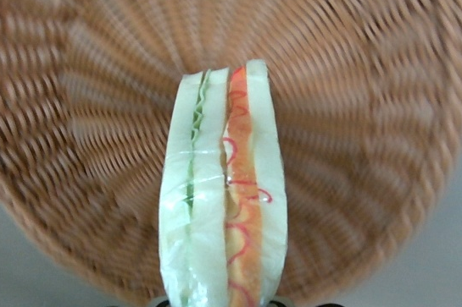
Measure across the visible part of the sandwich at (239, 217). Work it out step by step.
True size ≈ 4.6 cm
Edge pixels: (158, 217), (286, 217)
Apparent size = 286 − 158 = 128 px
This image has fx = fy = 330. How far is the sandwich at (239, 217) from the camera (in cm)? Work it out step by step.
Distance from the camera = focal length × true size / apparent size = 330 × 4.6 / 128 = 11.9 cm
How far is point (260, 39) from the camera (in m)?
0.21
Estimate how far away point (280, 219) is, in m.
0.12
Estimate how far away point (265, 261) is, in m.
0.11
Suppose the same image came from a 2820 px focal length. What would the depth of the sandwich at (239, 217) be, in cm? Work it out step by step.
Distance from the camera = focal length × true size / apparent size = 2820 × 4.6 / 128 = 101.3 cm
